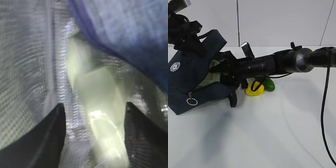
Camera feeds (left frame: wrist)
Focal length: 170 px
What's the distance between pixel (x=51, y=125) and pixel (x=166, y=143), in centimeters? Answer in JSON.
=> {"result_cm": 5.4}
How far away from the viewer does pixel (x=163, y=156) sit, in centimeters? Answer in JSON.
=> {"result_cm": 6.0}
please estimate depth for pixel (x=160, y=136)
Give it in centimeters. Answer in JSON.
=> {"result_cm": 7.6}
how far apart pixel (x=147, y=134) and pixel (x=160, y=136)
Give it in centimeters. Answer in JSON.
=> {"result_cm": 0.5}
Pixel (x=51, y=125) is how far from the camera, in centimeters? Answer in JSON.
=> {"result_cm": 8.9}
